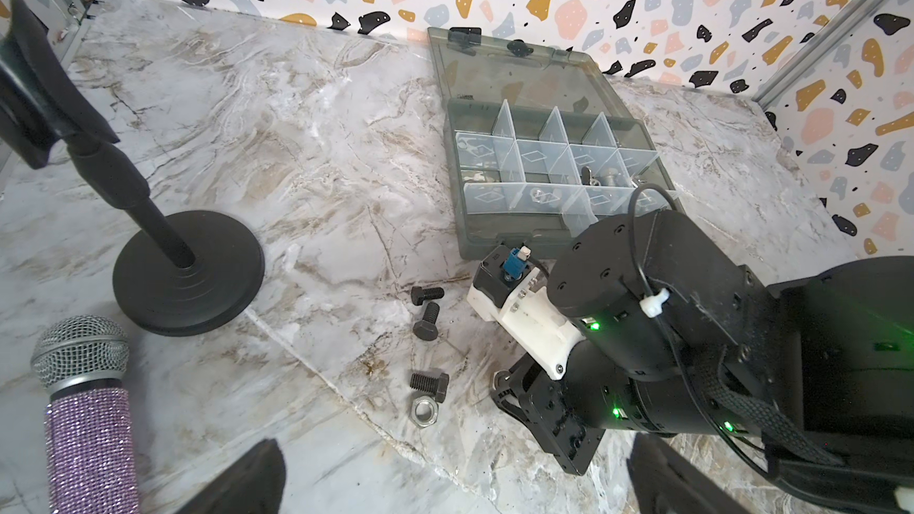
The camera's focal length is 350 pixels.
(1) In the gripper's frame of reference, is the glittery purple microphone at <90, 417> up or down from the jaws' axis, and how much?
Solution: The gripper should go 10.9 cm down.
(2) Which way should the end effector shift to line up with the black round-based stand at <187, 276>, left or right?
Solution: Left, judging by the image.
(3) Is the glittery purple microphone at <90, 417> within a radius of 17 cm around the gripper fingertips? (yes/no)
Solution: no
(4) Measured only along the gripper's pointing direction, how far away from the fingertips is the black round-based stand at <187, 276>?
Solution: Approximately 20.4 cm.
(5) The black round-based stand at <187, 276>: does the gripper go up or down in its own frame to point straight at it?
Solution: Move the gripper down.
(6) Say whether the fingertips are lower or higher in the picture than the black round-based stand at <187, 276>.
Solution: In the picture, the fingertips appear lower than the black round-based stand at <187, 276>.
